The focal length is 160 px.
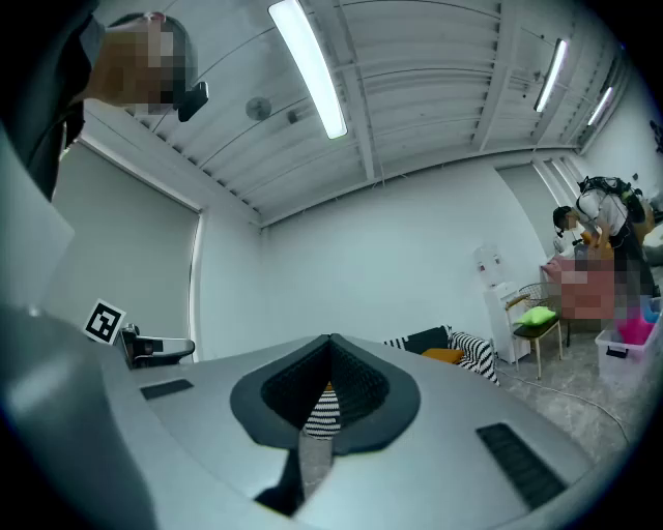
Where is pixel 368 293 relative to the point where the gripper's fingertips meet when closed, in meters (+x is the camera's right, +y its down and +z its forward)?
(0.416, 0.292, 1.653)

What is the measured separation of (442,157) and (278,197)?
2456 millimetres

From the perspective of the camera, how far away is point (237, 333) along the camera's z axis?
5.008 ft

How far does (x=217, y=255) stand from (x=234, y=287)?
428 millimetres

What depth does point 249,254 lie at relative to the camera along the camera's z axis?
6.809 feet

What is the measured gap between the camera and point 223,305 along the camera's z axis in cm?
146.1

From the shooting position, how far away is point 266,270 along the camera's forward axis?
2.290 metres

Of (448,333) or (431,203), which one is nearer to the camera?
(448,333)

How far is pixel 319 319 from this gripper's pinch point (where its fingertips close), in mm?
1865

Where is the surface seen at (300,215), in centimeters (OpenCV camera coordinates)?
(-50.0, -75.2, 238.3)

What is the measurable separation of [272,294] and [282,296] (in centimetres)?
16.8

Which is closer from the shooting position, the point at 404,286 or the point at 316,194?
the point at 404,286

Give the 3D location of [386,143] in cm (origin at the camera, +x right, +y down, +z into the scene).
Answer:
(67.2, -149.3, 160.9)

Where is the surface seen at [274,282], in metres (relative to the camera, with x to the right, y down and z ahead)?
(-0.856, 0.272, 2.198)

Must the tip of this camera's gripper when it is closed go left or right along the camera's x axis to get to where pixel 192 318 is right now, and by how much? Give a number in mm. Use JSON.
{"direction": "left", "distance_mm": 1384}

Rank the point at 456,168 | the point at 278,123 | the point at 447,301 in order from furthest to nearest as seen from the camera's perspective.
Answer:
the point at 456,168, the point at 447,301, the point at 278,123

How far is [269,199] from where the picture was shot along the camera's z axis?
2.142 m

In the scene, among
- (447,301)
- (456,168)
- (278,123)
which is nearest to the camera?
(278,123)

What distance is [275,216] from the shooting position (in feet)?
7.551

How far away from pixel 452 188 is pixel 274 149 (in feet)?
7.617

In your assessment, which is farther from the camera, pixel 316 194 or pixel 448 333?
pixel 316 194

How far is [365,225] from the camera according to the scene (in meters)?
2.001

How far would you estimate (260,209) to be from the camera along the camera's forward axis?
229.5 centimetres

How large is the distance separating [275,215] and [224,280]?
4.049 ft

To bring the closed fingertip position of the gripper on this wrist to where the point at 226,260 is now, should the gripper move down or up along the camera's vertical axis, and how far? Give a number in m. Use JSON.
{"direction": "up", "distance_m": 0.091}

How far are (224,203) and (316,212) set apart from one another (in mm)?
1290

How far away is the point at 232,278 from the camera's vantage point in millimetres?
1689
